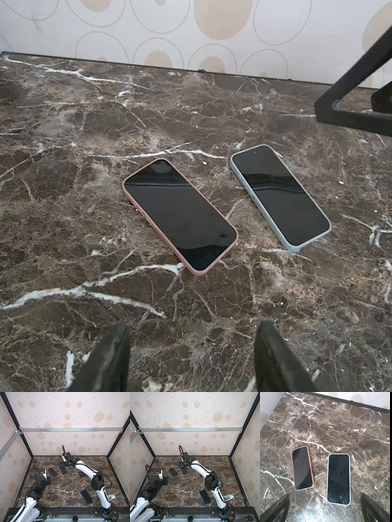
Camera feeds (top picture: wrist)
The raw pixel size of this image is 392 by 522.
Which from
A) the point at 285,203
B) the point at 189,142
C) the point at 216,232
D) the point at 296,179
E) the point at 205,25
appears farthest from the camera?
the point at 205,25

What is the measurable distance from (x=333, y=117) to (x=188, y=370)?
23.5cm

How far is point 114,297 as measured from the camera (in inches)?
10.80

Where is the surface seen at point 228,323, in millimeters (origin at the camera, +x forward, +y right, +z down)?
(276, 33, 120)

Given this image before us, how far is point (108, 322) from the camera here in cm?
26.1

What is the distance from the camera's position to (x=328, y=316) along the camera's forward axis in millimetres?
293

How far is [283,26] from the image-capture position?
499 millimetres

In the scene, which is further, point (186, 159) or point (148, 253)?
point (186, 159)

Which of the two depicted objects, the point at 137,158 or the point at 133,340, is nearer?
the point at 133,340

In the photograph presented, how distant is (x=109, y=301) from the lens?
0.889ft

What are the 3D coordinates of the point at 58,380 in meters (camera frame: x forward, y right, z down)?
(0.232, -0.119, 0.148)

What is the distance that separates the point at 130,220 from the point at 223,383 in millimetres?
184

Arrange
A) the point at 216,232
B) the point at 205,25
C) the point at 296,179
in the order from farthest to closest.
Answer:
the point at 205,25 > the point at 296,179 > the point at 216,232

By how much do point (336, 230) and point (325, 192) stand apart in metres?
0.057

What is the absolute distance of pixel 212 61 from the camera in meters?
0.541

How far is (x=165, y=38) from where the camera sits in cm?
50.1

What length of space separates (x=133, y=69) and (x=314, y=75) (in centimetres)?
38.7

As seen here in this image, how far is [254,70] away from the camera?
56.2 cm

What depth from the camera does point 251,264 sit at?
31.4 centimetres

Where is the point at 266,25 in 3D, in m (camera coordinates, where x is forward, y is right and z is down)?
(0.495, 0.133, -0.301)

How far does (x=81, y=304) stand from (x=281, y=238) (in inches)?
9.18

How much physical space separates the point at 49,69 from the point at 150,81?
0.177 metres

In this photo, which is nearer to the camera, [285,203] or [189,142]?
[285,203]
